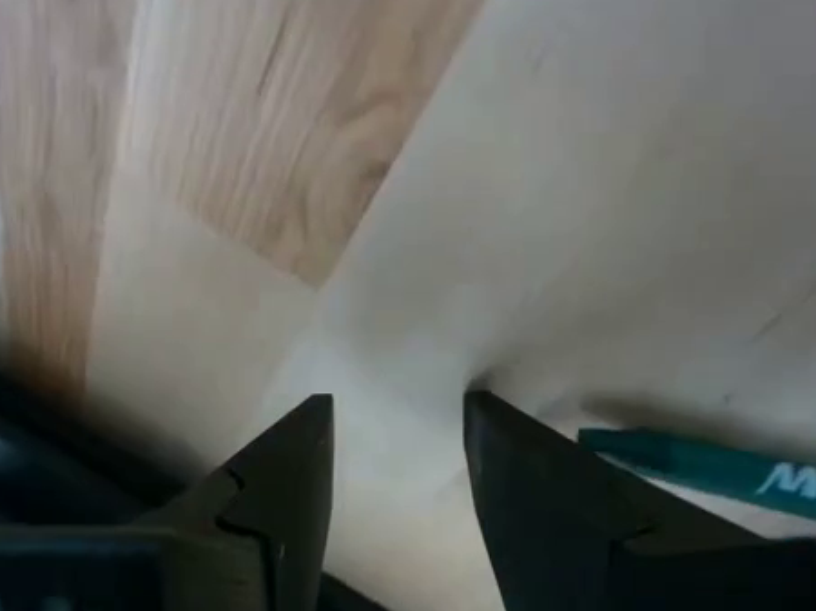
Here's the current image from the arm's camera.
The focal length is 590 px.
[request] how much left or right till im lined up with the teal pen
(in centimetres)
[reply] 5.1 centimeters to the right
